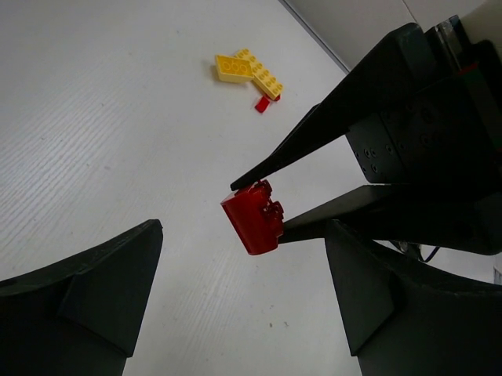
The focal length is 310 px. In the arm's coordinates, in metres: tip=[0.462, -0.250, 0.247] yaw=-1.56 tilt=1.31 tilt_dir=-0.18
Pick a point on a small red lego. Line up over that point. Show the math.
Small red lego: at (255, 217)
Spot straight below the gripper: (240, 225)
Error right in the picture ≈ 0.005 m
Error up in the picture ≈ 0.004 m
Picture right, in the arm's axes = (cos(yaw), sin(yaw)) = (cos(-1.56), sin(-1.56)) = (0.011, -1.000)
Picture up, in the arm's axes = (-sin(yaw), cos(yaw)) = (1.000, 0.011)
Move = error right · picture right + error up · picture up = 0.005 · (0.011, -1.000) + 0.004 · (1.000, 0.011) = (0.004, -0.005) m
New position = tip + move = (0.462, -0.250) + (0.004, -0.005) = (0.466, -0.255) m
Distance to move = √(0.004² + (-0.005)²) = 0.006 m
Already lined up (within 0.02 m)? 0.006 < 0.02, so yes
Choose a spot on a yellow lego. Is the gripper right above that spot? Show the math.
Yellow lego: at (263, 80)
Spot straight below the gripper: (240, 225)
Error right in the picture ≈ 0.166 m
Error up in the picture ≈ 0.312 m
Picture right, in the arm's axes = (cos(yaw), sin(yaw)) = (cos(-1.56), sin(-1.56)) = (0.011, -1.000)
Picture up, in the arm's axes = (-sin(yaw), cos(yaw)) = (1.000, 0.011)
Move = error right · picture right + error up · picture up = 0.166 · (0.011, -1.000) + 0.312 · (1.000, 0.011) = (0.314, -0.163) m
New position = tip + move = (0.462, -0.250) + (0.314, -0.163) = (0.776, -0.413) m
Distance to move = √(0.314² + (-0.163)²) = 0.354 m
Lined up (within 0.02 m)? 0.354 ≥ 0.02, so no
